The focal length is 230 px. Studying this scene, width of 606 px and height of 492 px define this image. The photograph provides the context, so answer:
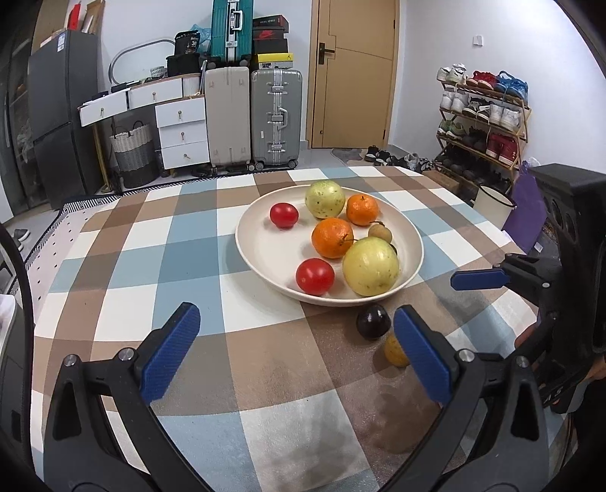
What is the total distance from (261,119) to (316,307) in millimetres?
1494

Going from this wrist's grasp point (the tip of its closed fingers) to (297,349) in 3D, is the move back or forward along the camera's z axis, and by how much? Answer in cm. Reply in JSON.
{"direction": "forward", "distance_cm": 2.6}

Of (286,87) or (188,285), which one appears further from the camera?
(286,87)

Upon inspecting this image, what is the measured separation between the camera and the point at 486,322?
163 mm

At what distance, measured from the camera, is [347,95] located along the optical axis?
1862 mm

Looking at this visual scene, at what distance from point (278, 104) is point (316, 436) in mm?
1602

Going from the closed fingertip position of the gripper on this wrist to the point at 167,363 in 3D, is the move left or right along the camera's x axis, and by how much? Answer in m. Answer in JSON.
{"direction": "left", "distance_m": 0.049}

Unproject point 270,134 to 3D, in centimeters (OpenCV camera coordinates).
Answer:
(-17.3, -69.9, 146.6)

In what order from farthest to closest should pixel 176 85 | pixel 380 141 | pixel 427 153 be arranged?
pixel 380 141, pixel 427 153, pixel 176 85

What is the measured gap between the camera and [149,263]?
21.6cm

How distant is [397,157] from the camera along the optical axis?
2.005 meters

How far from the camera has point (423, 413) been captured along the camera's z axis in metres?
0.108

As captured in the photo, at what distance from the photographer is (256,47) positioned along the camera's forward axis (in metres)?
1.181

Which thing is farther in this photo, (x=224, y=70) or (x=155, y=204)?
(x=224, y=70)

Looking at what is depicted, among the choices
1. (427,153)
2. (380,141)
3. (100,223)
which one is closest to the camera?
(100,223)

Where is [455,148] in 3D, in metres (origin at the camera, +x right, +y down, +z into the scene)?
(1.190, -0.669, 1.356)

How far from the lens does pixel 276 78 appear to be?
123.7 cm

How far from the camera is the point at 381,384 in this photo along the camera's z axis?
132mm

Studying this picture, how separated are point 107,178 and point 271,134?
53.15 inches

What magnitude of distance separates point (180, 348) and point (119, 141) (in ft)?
5.624

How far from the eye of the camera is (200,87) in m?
1.201

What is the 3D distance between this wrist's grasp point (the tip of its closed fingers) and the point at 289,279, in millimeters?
79

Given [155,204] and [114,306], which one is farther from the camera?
[155,204]

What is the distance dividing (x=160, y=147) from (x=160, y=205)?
149.4 centimetres

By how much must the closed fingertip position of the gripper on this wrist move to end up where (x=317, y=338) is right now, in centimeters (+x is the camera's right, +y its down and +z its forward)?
(1.7, 4.2, 3.5)

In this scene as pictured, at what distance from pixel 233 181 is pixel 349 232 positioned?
25.1 cm

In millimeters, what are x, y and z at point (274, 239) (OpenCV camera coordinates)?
(-25, 2, 255)
